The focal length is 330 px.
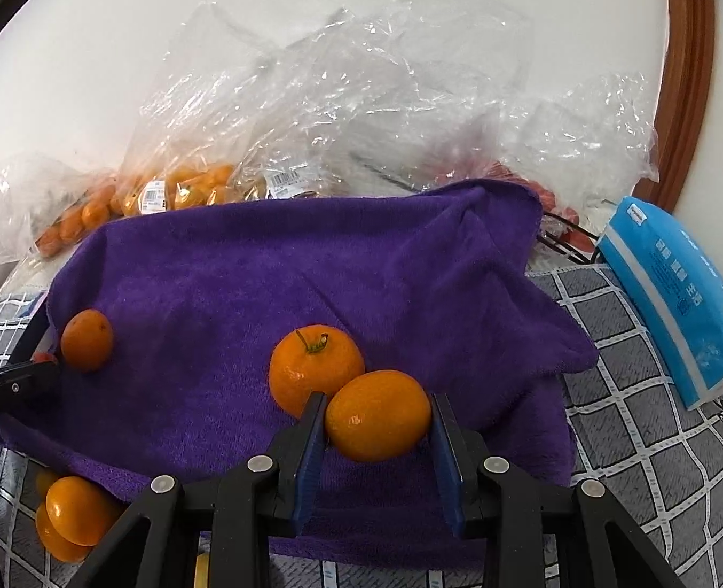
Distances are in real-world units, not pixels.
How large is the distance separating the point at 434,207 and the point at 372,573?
218 millimetres

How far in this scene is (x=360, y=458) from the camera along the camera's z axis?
95 millimetres

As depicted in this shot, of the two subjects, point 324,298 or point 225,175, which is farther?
point 225,175

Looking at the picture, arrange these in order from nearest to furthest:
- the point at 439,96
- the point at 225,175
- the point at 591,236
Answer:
the point at 439,96 < the point at 591,236 < the point at 225,175

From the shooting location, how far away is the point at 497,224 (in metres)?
0.228

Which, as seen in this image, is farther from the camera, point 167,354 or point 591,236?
point 591,236

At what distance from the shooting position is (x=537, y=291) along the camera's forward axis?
0.526ft

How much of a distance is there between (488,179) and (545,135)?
129 millimetres

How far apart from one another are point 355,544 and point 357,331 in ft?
0.364

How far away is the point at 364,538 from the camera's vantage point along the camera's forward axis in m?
0.083

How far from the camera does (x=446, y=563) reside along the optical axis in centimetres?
8.6

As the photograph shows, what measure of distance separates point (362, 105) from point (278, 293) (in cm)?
15.2

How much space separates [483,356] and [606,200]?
0.329 meters

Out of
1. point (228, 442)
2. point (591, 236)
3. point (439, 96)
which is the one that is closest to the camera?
point (228, 442)

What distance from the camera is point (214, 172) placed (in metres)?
0.291

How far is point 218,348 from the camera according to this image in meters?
0.174

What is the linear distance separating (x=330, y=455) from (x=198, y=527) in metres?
0.076

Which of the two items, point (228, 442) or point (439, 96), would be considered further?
point (439, 96)

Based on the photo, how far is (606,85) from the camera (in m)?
0.217

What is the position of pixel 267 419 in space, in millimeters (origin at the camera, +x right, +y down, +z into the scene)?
(-45, 58, 142)

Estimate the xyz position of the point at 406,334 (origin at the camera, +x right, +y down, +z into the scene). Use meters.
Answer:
(0.024, 0.022, 0.175)

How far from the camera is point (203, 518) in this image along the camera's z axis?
0.060 metres

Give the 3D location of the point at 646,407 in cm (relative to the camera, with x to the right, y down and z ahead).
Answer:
(15.8, 6.0, 12.3)
